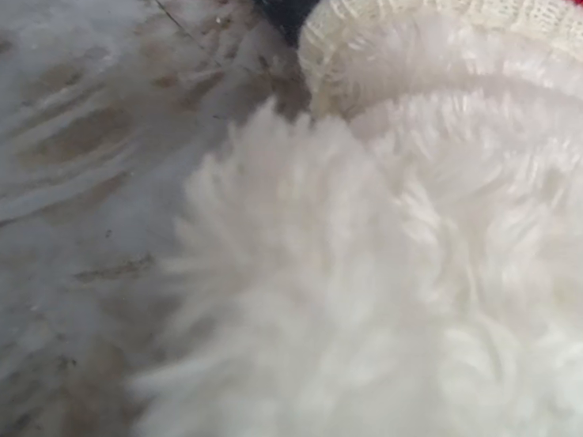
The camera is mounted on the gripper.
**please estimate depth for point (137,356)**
~0.156 m.

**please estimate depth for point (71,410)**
~0.149 m.

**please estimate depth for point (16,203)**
~0.158 m.

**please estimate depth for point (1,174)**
~0.159 m.

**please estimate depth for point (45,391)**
~0.148 m.

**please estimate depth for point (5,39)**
~0.168 m.

